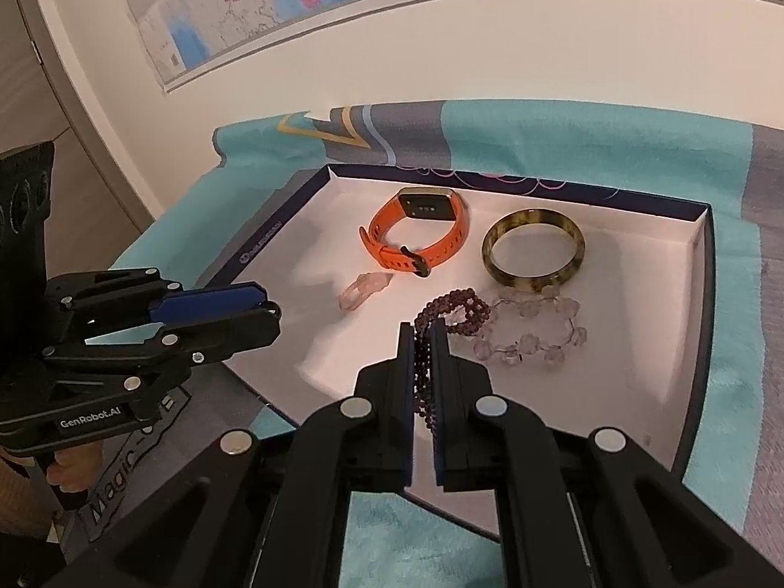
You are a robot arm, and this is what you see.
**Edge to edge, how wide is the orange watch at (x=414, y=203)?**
2.7 inches.

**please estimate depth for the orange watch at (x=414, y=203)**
10.6 inches.

